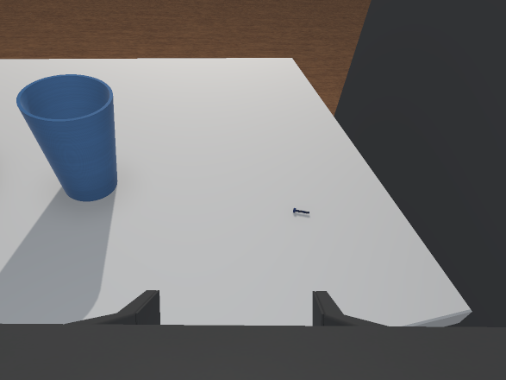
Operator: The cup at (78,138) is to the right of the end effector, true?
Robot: no
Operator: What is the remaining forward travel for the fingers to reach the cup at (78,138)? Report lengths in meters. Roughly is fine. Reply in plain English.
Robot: Along where the gripper points, the separation between its tips and the cup at (78,138) is 0.19 meters.
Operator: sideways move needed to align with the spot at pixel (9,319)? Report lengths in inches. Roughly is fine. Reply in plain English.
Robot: Relative to the jaws, the side-to-side position of the spot at pixel (9,319) is 8 inches left.
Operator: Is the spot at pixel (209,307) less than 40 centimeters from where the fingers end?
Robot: yes
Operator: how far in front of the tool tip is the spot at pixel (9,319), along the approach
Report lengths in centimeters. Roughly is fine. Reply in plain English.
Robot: Ignoring sideways offset, the spot at pixel (9,319) is ahead of the fingertips along the approach axis by 15 centimeters.
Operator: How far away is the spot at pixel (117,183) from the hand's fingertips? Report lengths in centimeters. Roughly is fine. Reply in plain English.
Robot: Right now, the spot at pixel (117,183) is 33 centimeters from the gripper tips.
